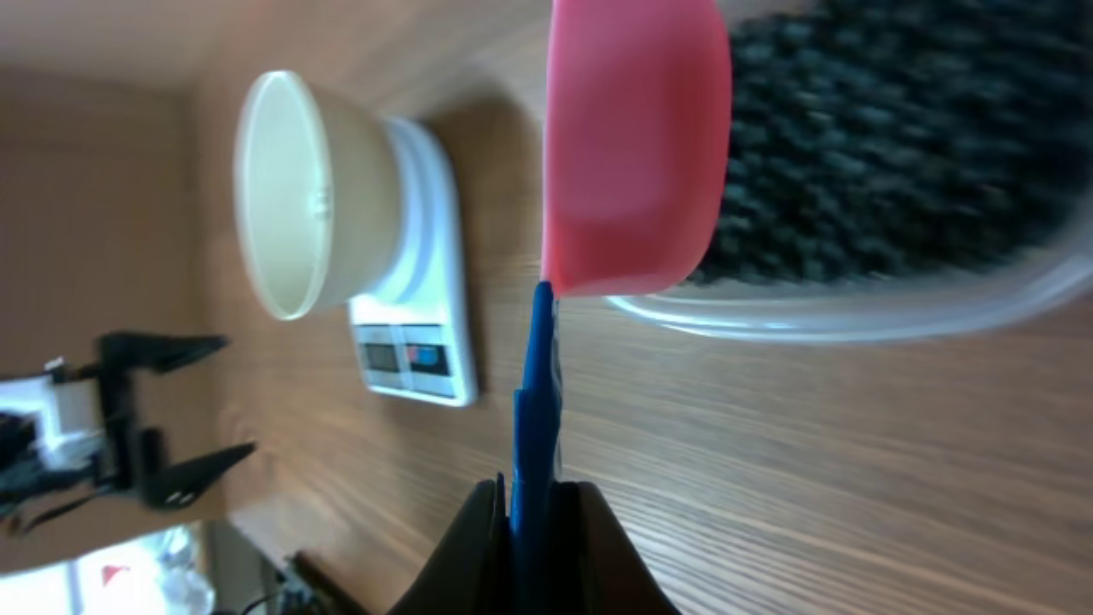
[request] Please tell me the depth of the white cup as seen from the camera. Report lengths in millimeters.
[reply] 459 mm.
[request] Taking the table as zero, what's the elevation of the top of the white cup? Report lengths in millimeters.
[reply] 104 mm.
